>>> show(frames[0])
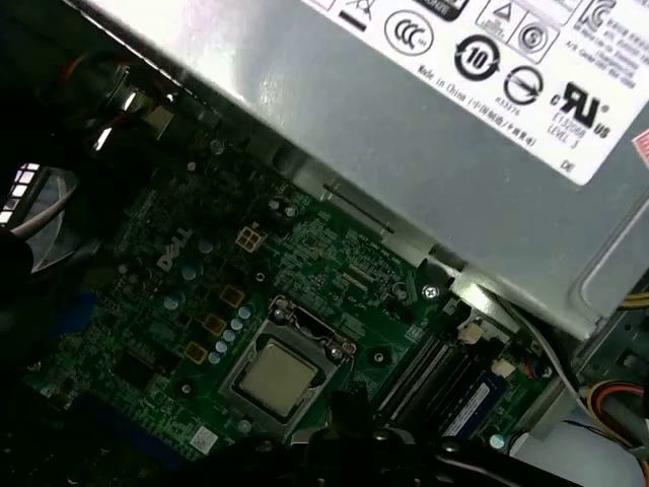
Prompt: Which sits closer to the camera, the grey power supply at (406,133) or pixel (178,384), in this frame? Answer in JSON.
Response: {"answer": "grey power supply at (406,133)"}

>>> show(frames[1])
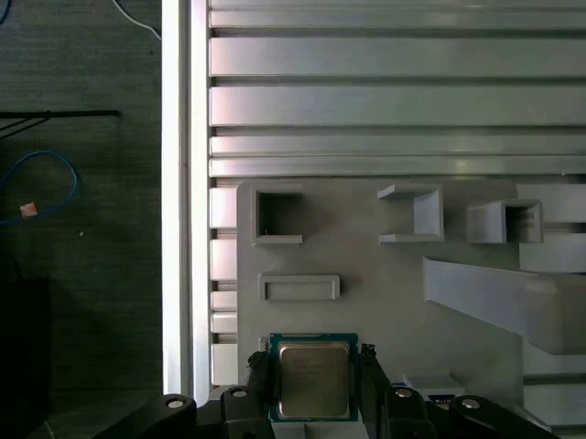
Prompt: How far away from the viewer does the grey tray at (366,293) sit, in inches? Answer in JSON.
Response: {"answer_in": 10.8}

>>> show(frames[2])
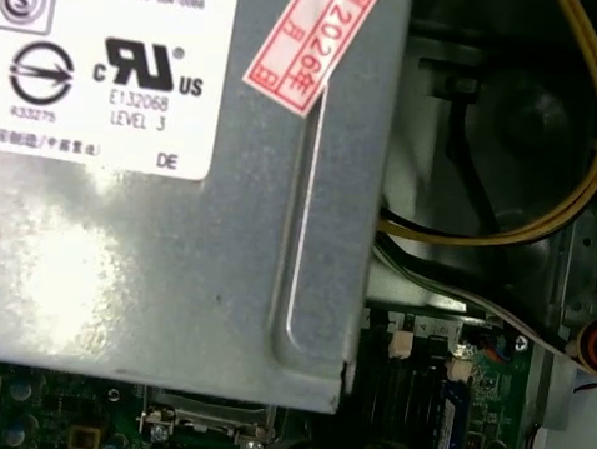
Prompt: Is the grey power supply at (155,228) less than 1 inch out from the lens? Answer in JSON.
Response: {"answer": false}

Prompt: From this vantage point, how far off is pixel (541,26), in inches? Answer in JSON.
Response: {"answer_in": 6.9}

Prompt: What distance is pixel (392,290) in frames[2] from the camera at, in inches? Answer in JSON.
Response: {"answer_in": 7.8}

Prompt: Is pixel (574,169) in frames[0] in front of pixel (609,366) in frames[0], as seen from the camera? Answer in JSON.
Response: {"answer": true}

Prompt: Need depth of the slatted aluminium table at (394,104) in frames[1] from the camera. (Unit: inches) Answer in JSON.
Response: {"answer_in": 11.3}

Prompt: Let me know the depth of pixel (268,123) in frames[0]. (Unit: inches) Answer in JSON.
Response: {"answer_in": 2.5}

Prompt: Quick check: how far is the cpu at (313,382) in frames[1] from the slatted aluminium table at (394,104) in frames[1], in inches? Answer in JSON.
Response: {"answer_in": 8.8}

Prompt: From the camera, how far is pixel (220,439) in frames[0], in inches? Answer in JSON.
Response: {"answer_in": 8.7}

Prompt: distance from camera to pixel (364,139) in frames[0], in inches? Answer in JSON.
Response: {"answer_in": 2.5}

